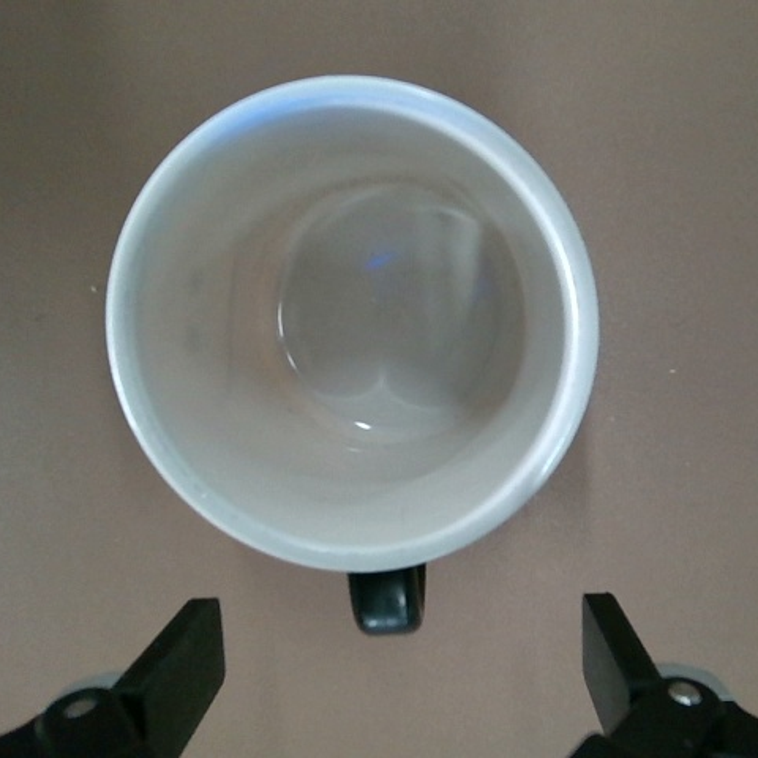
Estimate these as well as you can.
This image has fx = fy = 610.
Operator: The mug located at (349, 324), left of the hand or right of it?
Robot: Confirmed: left.
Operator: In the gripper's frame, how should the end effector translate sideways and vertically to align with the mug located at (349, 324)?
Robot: The gripper should go 0.020 meters to the left and 0.074 meters up.
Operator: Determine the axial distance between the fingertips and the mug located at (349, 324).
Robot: 0.047 meters along the approach axis.
